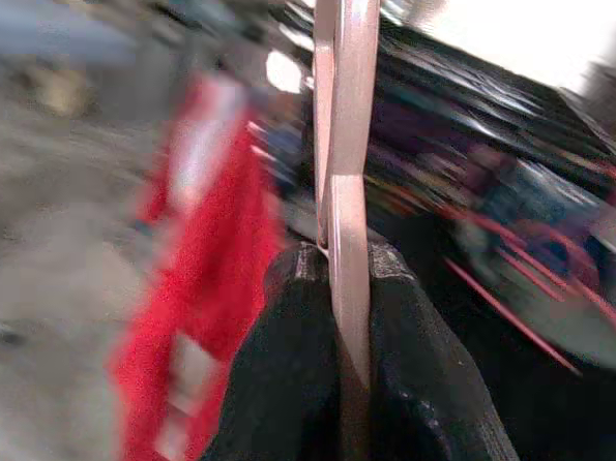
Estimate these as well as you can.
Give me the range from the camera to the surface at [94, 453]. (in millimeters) 761
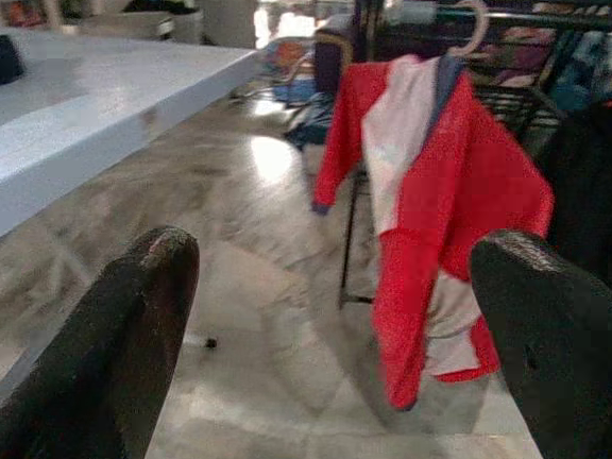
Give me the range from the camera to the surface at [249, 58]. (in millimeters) 737
